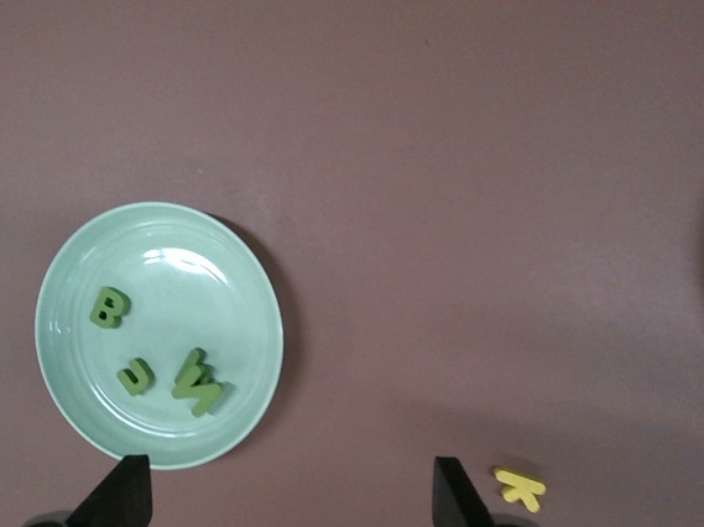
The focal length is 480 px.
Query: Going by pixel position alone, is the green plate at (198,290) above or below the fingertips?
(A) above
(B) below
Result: (A)
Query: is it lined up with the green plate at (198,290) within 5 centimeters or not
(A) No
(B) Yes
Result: (A)
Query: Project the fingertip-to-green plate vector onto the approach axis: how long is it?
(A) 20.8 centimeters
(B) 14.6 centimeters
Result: (A)
